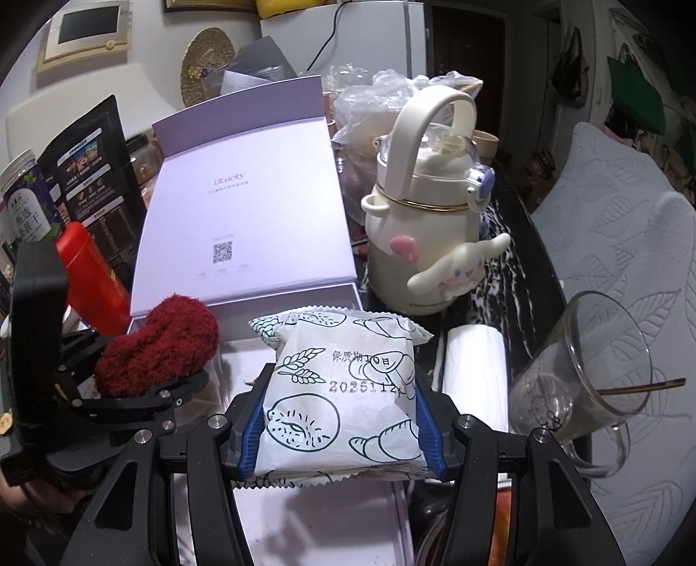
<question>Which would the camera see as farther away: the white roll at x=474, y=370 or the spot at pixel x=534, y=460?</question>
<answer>Comparing the spot at pixel x=534, y=460 and the white roll at x=474, y=370, the more distant object is the white roll at x=474, y=370.</answer>
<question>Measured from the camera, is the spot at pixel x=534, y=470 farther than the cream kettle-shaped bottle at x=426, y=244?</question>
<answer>no</answer>
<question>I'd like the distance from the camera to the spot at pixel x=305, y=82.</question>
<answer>From the viewpoint of this photo, the spot at pixel x=305, y=82 is 23.6cm away.</answer>
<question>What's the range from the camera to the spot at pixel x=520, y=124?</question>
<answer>The camera sees the spot at pixel x=520, y=124 at a depth of 204.4cm.</answer>
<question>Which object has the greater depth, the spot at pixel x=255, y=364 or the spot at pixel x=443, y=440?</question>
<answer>Of the pair the spot at pixel x=255, y=364 and the spot at pixel x=443, y=440, the one farther out is the spot at pixel x=255, y=364.</answer>
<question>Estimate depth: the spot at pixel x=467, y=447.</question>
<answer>The spot at pixel x=467, y=447 lies at roughly 6.3cm from the camera.</answer>
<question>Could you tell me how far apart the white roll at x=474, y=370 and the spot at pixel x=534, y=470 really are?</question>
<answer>Measured point to point, the white roll at x=474, y=370 and the spot at pixel x=534, y=470 are 14.4cm apart.</answer>
